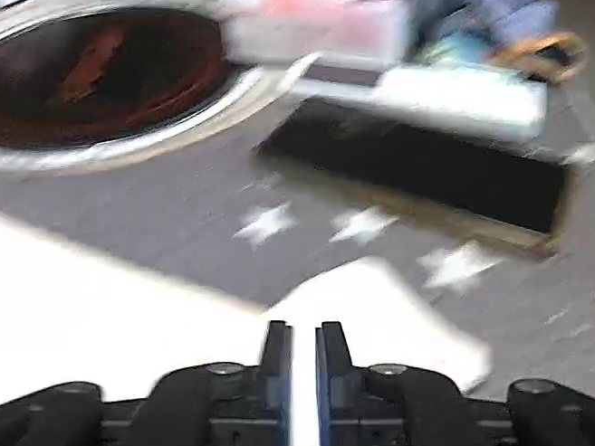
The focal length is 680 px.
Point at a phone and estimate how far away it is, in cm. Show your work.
Location: (478, 190)
Edges: (270, 136), (564, 212)
Apparent size = sqrt((564 - 270)^2 + (212 - 136)^2) = 304 px
Physical size: about 16.2 cm
Distance = focal length * physical size / apparent size = 680 * 16.2 / 304 = 36.2 cm
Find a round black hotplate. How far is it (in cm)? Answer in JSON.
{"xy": [106, 76], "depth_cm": 47.1}
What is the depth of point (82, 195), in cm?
35.1
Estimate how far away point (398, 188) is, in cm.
33.1
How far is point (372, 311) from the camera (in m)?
0.274
